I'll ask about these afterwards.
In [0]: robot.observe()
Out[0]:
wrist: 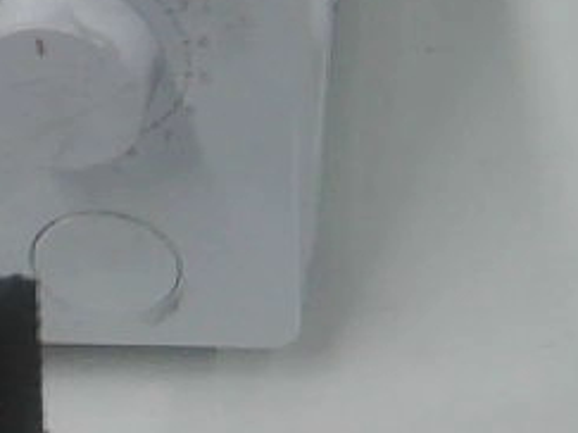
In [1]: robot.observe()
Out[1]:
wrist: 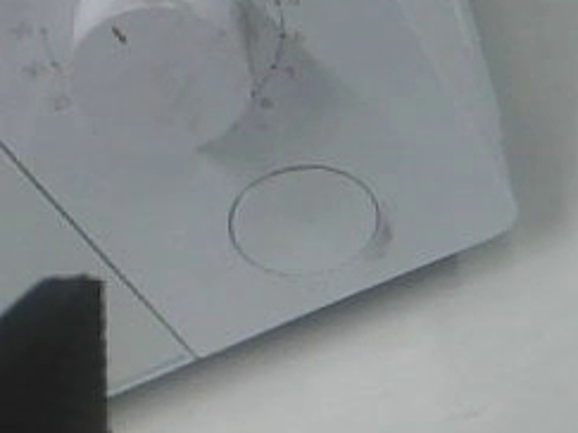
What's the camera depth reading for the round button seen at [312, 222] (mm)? approximately 283 millimetres
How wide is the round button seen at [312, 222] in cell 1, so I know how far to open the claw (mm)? approximately 37 millimetres
